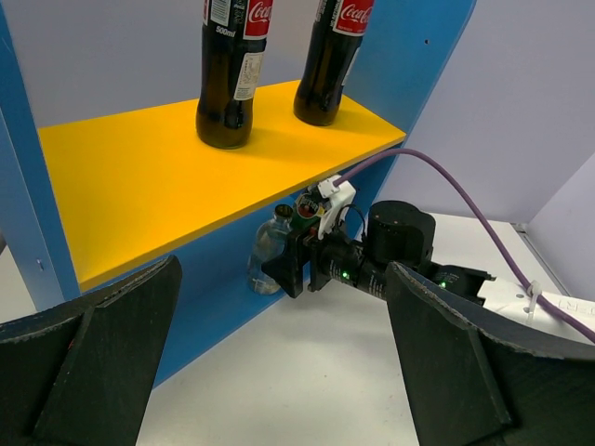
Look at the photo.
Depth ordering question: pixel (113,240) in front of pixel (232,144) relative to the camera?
yes

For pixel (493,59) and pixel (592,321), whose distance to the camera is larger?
pixel (493,59)

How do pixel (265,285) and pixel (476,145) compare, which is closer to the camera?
pixel (265,285)

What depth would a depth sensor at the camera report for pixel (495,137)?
79.6 cm

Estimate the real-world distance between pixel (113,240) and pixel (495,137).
80.1 cm

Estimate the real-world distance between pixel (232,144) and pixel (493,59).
55.1 cm

